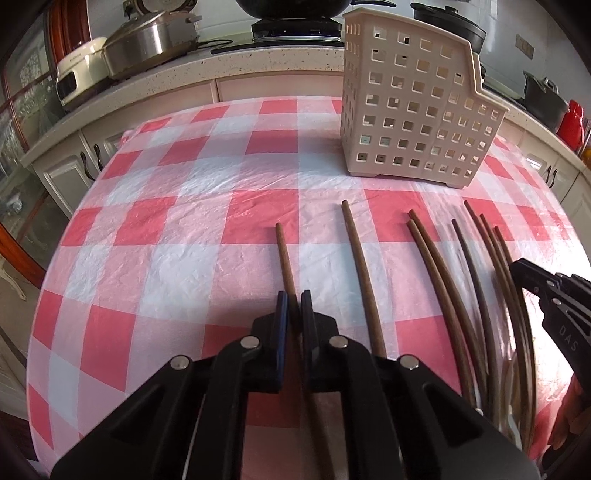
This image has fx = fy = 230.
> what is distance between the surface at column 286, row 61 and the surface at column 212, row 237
297 millimeters
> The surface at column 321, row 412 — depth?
94 millimeters
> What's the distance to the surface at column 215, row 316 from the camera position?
127 millimeters
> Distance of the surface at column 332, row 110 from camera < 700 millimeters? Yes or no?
yes
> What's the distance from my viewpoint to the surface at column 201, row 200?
182 millimeters
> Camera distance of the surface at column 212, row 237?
161 millimeters
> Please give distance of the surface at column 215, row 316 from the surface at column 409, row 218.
160 millimeters
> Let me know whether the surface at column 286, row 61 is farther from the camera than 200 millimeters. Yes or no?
yes
